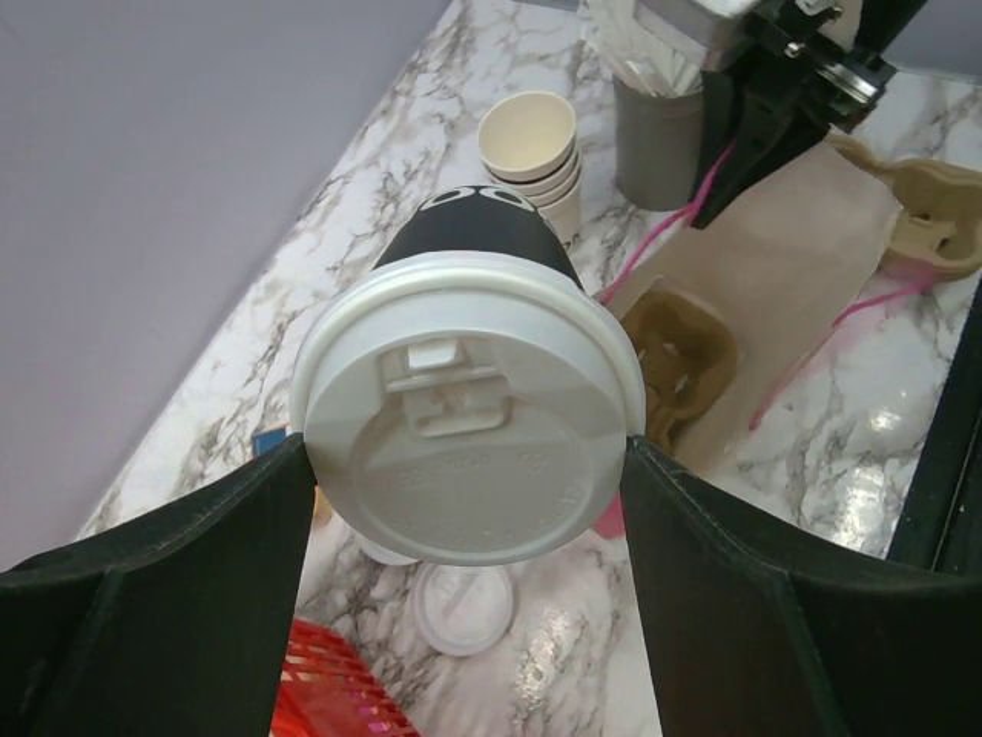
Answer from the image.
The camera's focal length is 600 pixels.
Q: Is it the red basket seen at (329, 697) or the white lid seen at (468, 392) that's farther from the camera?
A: The red basket.
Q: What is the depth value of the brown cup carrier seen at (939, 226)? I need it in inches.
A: About 21.6 inches.
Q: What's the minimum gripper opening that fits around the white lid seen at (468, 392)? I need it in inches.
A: About 3.3 inches.
